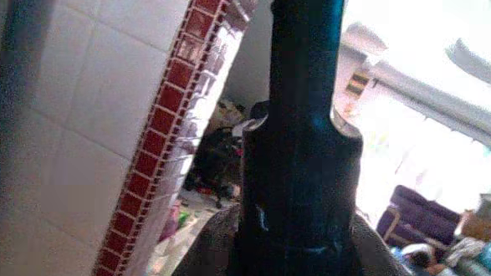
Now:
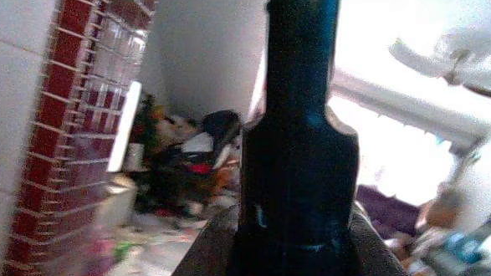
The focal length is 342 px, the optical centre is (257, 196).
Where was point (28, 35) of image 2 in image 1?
[164, 38]
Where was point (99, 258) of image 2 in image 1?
[169, 222]
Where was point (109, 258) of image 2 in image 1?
[174, 223]
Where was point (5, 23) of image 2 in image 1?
[150, 28]
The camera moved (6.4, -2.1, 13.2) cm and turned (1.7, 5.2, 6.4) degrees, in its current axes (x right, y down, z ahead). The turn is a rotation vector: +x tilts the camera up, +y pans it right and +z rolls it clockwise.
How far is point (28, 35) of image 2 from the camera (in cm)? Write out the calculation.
In image 1: (164, 38)
Lens distortion: small
Without the rotation = (164, 38) rotated by (-1.7, -5.2, -6.4) degrees = (114, 59)
Disparity in x = 114 - 28 = 86 px
Pixels from centre = 114 - 257 = -143 px
Depth = (focal length * move right - pixels from centre * move ahead) / disparity = (342 * 6.4 - (-143) * 13.2) / 86 = (2188.8 - (-1887.6)) / 86 = 4076.4 / 86 = 47.4 cm
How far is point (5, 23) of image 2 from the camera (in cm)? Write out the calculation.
In image 1: (150, 28)
Lens distortion: small
Without the rotation = (150, 28) rotated by (-1.7, -5.2, -6.4) degrees = (98, 50)
Disparity in x = 98 - 5 = 93 px
Pixels from centre = 98 - 257 = -159 px
Depth = (focal length * move right - pixels from centre * move ahead) / disparity = (342 * 6.4 - (-159) * 13.2) / 93 = (2188.8 - (-2098.8)) / 93 = 4287.6 / 93 = 46.1 cm
